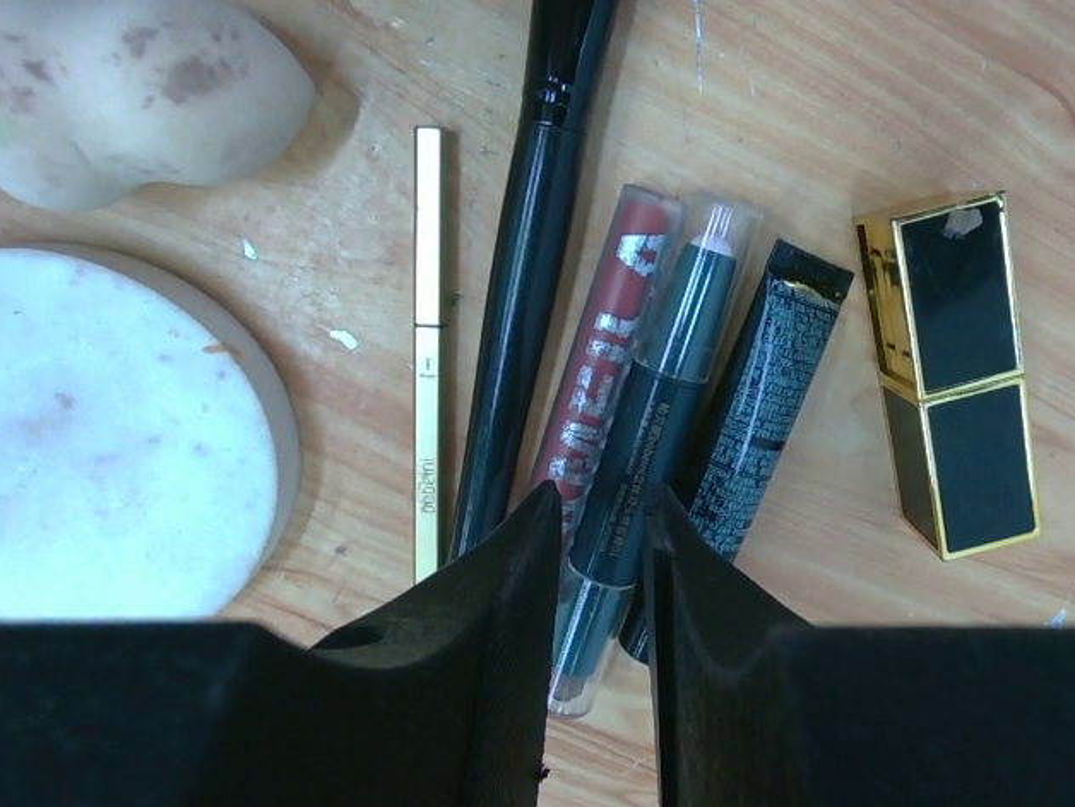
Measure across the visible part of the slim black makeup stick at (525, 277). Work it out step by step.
True span ≈ 1.3 cm
Edges: (491, 271), (556, 284)
Apparent span = √((556 - 491)² + (284 - 271)²) = 66 px
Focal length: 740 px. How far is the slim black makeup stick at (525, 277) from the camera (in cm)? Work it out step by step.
Depth = focal length · true span / apparent span = 740 · 1.3 / 66 = 14.6 cm
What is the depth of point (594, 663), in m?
0.172
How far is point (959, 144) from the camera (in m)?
0.157
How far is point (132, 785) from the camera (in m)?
0.029
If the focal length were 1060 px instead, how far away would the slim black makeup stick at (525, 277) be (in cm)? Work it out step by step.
Depth = focal length · true span / apparent span = 1060 · 1.3 / 66 = 20.9 cm
